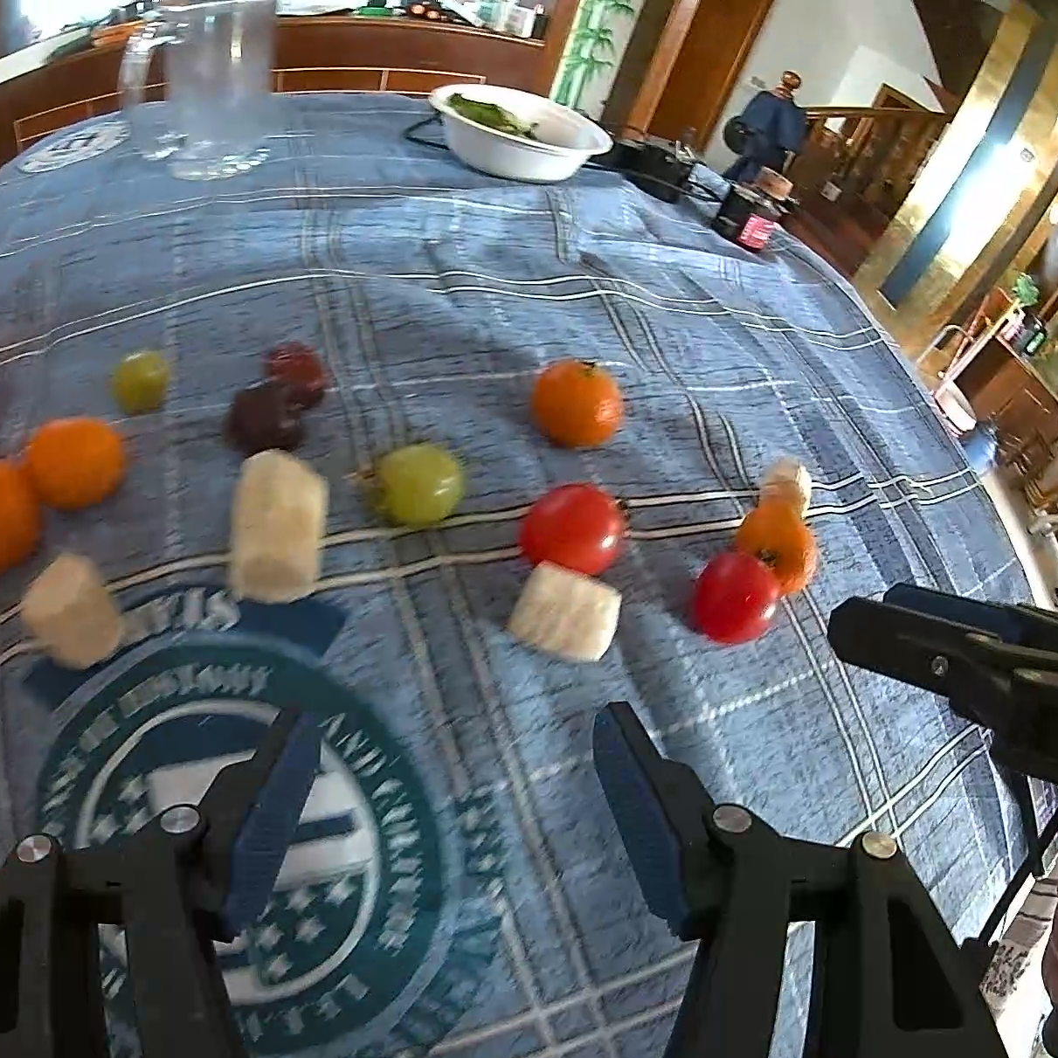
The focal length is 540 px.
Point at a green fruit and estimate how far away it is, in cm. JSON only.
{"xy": [417, 479], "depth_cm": 16.3}
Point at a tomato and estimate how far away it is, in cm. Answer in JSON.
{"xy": [577, 526], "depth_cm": 16.1}
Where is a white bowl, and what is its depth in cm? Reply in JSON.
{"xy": [571, 140], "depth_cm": 34.4}
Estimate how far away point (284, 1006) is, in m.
0.101
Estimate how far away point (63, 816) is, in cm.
10.8
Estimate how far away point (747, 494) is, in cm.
22.2
